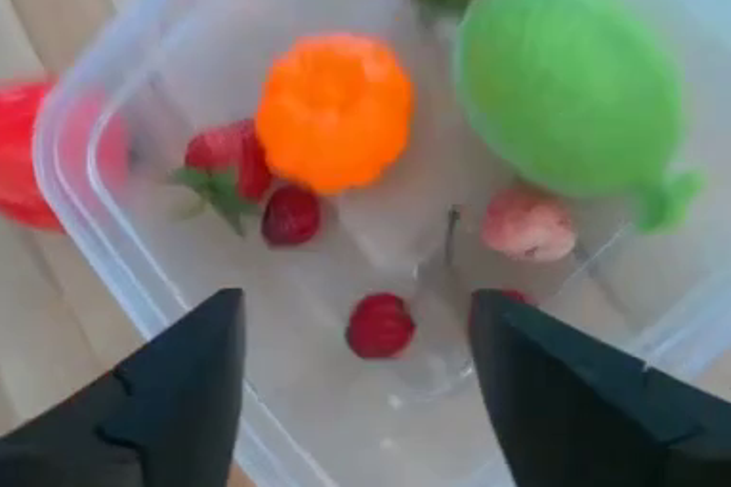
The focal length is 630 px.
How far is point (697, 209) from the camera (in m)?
0.19
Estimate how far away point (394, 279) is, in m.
0.22
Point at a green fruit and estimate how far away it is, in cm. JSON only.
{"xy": [571, 88], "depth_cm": 16.0}
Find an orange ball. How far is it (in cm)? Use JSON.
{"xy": [336, 111], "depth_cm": 19.0}
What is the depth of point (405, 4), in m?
0.23
